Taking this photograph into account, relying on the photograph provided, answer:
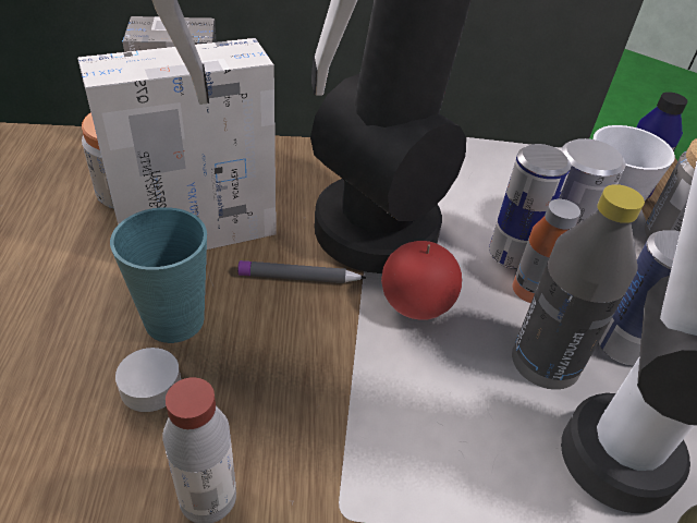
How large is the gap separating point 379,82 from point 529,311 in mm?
247

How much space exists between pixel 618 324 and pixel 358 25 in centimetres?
67.2

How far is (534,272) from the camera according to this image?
63.1 centimetres

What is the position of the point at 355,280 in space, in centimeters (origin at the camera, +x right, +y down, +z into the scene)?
(0.7, 2.0, 65.5)

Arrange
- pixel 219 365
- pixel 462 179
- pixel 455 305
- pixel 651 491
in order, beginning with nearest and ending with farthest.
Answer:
pixel 651 491 → pixel 219 365 → pixel 455 305 → pixel 462 179

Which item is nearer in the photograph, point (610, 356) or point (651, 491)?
point (651, 491)

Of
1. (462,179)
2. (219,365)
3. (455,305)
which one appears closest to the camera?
(219,365)

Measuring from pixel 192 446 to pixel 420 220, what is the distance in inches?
14.90

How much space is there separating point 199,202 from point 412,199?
0.706 feet

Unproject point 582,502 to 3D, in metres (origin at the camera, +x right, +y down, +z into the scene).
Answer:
(0.187, 0.194, 0.500)

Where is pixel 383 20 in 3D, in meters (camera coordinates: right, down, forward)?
(0.031, -0.208, 0.538)

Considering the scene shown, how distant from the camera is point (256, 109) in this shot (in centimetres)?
58.9

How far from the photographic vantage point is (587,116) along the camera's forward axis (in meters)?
1.155

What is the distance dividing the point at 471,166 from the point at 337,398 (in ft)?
1.352

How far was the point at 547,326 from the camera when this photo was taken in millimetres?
535

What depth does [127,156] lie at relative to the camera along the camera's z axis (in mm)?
569

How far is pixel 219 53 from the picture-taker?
22.52 inches

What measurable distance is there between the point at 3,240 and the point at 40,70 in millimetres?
525

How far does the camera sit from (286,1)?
3.272 feet

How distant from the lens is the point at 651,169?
674mm

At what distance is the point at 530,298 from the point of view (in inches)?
25.69

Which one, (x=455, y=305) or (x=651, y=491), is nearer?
(x=651, y=491)

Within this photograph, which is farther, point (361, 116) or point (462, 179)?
point (462, 179)
